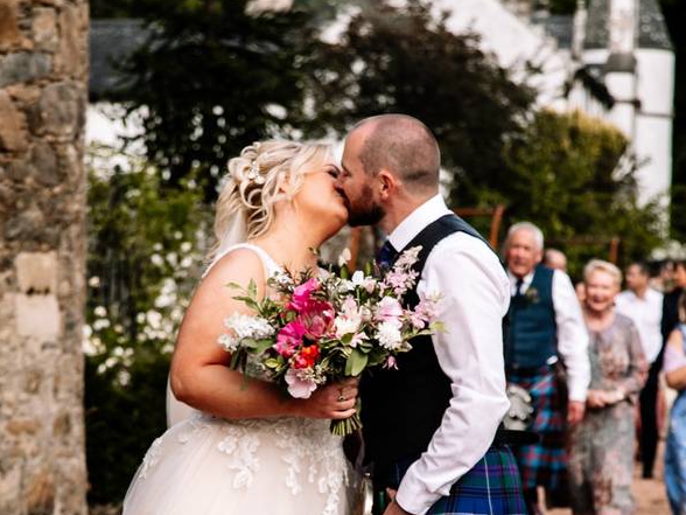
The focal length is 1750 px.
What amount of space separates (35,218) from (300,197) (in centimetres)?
560

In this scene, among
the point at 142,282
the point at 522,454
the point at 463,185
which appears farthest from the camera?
the point at 463,185

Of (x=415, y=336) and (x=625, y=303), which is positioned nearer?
(x=415, y=336)

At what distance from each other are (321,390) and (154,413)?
8.35 m

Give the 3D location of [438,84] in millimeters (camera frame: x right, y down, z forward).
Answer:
(1731, -3143, 31795)

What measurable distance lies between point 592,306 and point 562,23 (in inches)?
1718

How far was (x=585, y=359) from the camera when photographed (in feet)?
35.3

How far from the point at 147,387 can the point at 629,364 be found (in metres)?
4.00

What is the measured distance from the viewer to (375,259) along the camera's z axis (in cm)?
548

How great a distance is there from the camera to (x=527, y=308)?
10870mm

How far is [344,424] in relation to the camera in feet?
17.0

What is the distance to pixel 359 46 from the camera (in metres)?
32.6

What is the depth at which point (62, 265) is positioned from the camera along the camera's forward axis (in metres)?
11.0

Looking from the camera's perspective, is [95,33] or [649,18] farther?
[649,18]

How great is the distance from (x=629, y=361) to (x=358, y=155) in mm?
6293

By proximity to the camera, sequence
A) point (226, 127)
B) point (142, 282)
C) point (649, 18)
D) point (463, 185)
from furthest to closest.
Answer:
1. point (649, 18)
2. point (463, 185)
3. point (226, 127)
4. point (142, 282)

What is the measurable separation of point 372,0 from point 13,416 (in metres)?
26.3

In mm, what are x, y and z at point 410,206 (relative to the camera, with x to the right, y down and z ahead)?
(203, -156, 5301)

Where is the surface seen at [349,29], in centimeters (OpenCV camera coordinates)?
(12, -430, 3299)

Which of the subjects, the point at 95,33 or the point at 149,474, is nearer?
the point at 149,474

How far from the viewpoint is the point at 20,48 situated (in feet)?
34.9

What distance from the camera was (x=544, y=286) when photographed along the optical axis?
35.7 ft

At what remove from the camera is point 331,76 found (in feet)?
110
